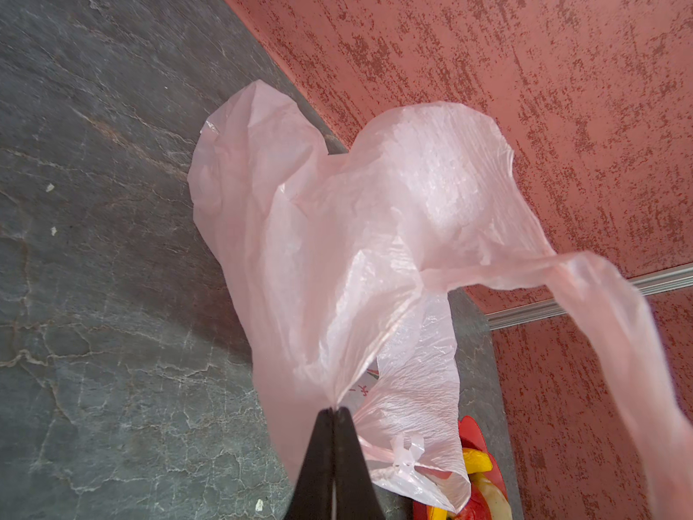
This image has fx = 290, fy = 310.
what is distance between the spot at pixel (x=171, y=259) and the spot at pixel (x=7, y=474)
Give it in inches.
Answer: Around 5.5 inches
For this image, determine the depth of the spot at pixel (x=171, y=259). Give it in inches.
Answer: Around 9.1 inches
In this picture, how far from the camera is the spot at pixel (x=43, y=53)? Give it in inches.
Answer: Around 8.2 inches
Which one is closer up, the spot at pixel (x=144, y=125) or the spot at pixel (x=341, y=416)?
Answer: The spot at pixel (x=341, y=416)
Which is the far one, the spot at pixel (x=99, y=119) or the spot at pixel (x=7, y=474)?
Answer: The spot at pixel (x=99, y=119)
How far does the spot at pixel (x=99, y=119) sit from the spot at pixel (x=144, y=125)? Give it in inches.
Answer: Around 1.3 inches
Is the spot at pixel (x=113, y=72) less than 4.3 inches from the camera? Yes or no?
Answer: No
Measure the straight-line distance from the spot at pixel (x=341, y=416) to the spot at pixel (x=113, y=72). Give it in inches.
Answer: Around 12.7 inches
